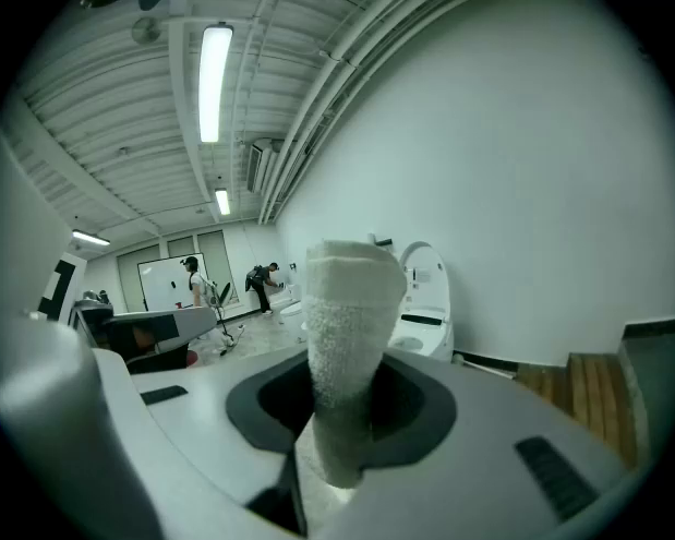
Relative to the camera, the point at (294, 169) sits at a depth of 2.533 metres.
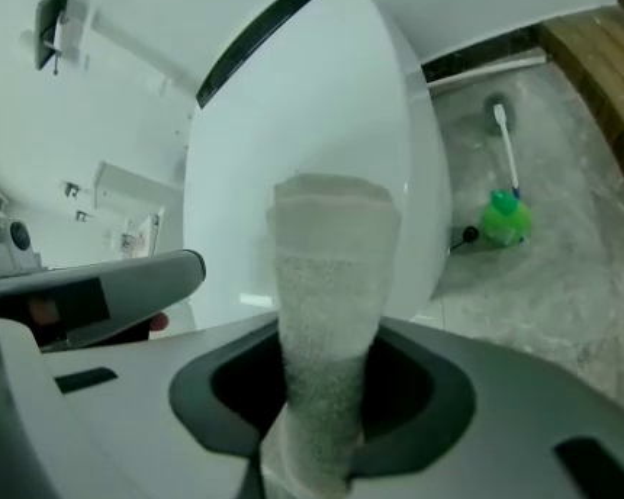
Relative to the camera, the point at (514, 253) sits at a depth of 0.377 metres.
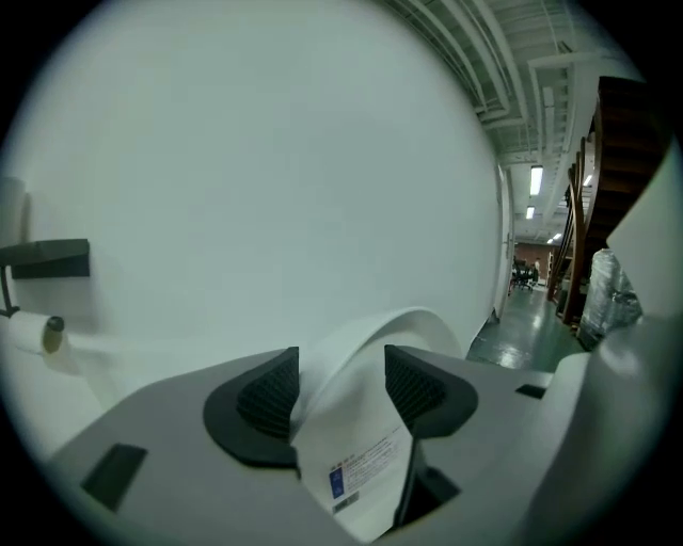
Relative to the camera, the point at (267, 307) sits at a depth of 0.161 metres.
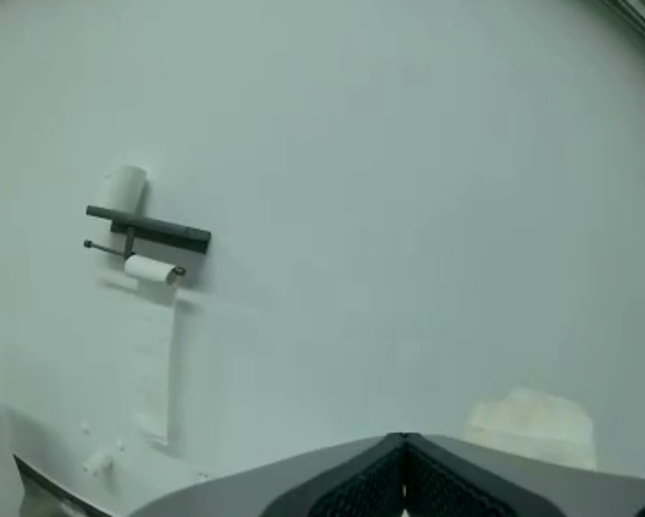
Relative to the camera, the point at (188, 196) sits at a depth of 0.614 metres.
